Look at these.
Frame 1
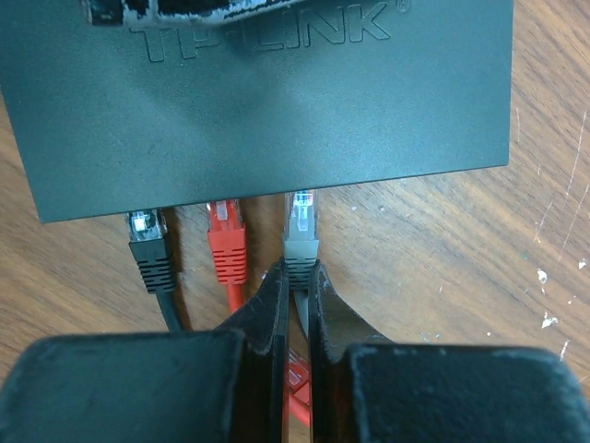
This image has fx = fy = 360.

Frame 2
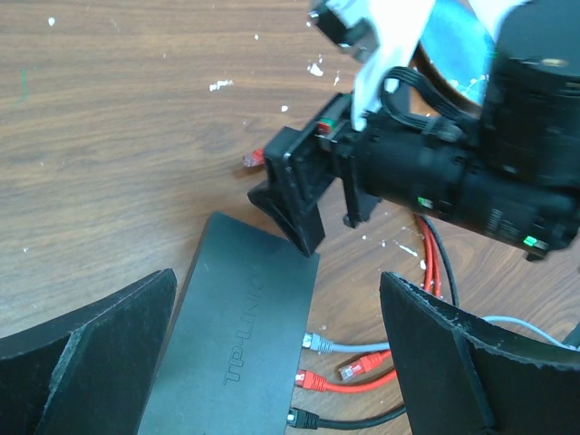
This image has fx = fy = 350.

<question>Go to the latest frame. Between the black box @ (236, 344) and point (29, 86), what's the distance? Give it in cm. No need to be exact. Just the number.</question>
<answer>25</answer>
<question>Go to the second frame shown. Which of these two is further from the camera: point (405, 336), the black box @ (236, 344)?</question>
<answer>black box @ (236, 344)</answer>
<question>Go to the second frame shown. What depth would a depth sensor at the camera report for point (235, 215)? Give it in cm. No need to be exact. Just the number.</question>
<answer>31</answer>
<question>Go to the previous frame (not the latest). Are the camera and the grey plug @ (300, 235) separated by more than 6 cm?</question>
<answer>Yep.</answer>
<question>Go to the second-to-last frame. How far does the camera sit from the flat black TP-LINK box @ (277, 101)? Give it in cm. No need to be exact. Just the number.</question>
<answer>11</answer>
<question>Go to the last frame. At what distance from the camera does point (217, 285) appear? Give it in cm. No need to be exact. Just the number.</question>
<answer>26</answer>
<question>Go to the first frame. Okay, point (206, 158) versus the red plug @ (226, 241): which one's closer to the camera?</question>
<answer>point (206, 158)</answer>
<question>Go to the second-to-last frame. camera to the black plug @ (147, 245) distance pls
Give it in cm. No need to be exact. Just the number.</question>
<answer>13</answer>
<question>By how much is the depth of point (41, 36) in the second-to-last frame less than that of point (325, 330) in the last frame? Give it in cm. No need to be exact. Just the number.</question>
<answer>22</answer>
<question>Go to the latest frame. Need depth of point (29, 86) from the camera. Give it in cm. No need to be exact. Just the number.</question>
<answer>26</answer>
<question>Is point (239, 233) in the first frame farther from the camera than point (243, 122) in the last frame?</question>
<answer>Nope.</answer>
